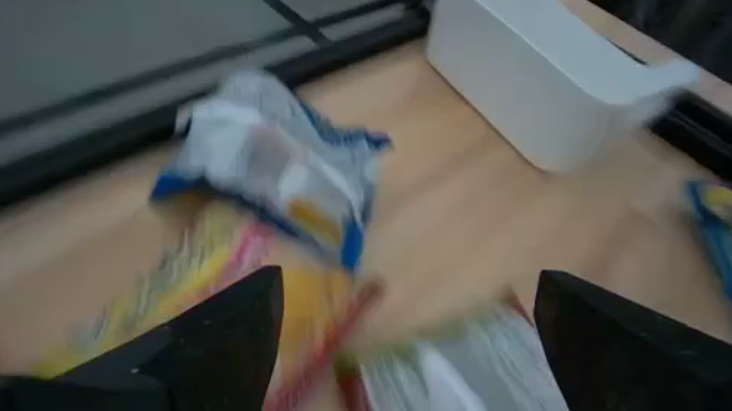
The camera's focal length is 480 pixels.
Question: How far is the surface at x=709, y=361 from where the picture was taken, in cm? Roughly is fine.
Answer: around 6 cm

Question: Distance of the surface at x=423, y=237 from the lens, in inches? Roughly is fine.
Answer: around 12 in

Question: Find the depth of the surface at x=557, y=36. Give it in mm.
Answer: around 444 mm

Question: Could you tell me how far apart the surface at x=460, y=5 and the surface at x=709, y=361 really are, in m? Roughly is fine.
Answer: around 0.37 m

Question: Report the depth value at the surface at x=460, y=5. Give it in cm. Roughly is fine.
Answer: around 38 cm

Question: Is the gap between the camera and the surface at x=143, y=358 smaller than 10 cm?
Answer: yes

